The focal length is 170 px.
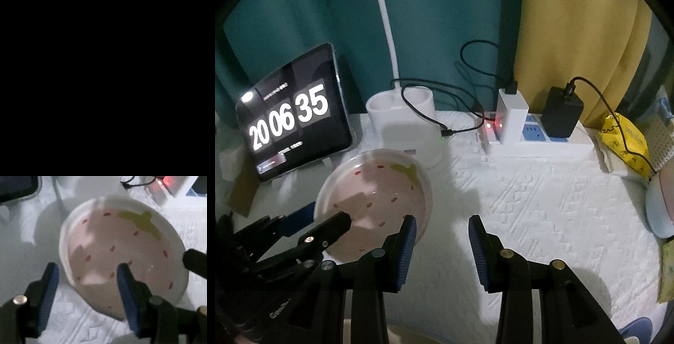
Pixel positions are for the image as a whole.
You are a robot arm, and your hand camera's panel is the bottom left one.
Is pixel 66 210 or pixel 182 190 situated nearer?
pixel 66 210

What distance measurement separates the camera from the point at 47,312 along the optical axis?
0.088 meters

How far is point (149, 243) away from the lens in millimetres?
188

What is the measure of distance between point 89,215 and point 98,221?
14 mm

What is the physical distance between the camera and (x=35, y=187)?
182mm

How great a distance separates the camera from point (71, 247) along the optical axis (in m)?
0.146

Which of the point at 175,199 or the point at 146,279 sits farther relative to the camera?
the point at 175,199

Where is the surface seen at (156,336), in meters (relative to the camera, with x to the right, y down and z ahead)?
(0.022, 0.032, 0.063)

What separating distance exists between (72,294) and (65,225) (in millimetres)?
72

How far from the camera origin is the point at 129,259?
198mm

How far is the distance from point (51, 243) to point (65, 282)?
1.88 inches

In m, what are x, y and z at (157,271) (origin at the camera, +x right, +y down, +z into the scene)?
(0.057, 0.014, 0.178)

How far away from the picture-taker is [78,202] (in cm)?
21.1

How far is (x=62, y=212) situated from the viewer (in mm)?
204

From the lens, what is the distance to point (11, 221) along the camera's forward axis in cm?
17.6

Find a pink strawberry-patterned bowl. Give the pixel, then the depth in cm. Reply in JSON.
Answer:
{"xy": [123, 241], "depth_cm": 19.9}

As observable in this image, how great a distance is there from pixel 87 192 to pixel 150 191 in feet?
0.418

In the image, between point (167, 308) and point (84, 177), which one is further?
point (84, 177)
